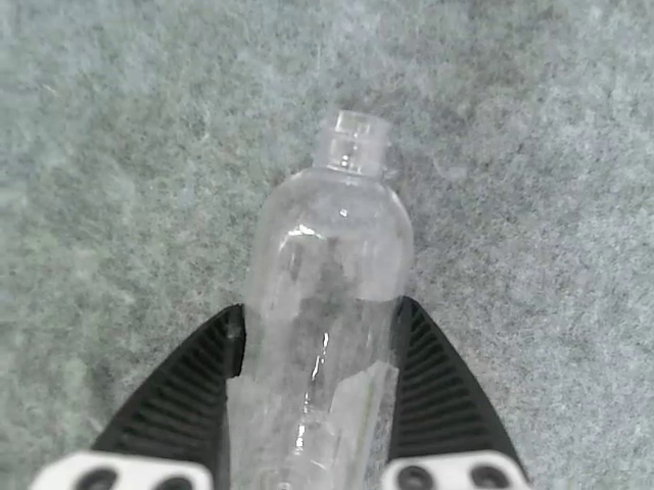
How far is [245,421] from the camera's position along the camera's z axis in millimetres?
138

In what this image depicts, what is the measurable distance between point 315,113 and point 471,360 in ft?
0.33

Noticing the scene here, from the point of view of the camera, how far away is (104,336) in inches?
5.28

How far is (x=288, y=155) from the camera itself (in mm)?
134

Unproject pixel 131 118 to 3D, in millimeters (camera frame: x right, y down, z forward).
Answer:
(-55, -34, 124)

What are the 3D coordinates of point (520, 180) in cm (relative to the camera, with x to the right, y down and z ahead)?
(6.1, -2.2, 15.4)

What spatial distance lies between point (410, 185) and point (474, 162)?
23 millimetres

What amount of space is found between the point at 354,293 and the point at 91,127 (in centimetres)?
8.4

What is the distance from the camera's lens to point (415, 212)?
5.81 inches

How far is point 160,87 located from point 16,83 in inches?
1.38

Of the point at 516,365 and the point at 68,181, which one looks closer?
the point at 68,181

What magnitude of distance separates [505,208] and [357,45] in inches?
2.80

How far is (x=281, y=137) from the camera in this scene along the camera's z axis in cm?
13.3

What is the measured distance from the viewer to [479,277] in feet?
0.52

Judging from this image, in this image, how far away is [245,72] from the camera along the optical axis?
12.7 cm

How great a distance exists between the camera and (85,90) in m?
0.12

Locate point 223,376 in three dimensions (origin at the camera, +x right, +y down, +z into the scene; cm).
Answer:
(-2.5, 2.8, 10.0)

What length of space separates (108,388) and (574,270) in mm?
159

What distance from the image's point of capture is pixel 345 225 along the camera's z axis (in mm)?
131
